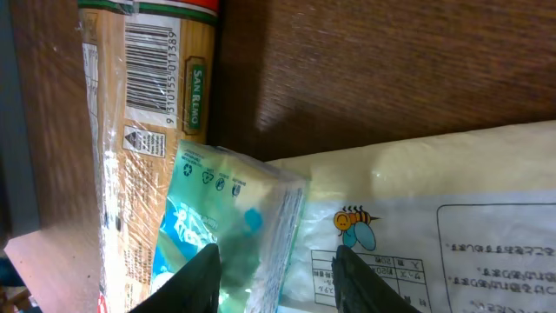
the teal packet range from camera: 9.2cm
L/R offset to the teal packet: Left by 1.8cm
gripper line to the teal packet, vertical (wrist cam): Up by 0.9cm
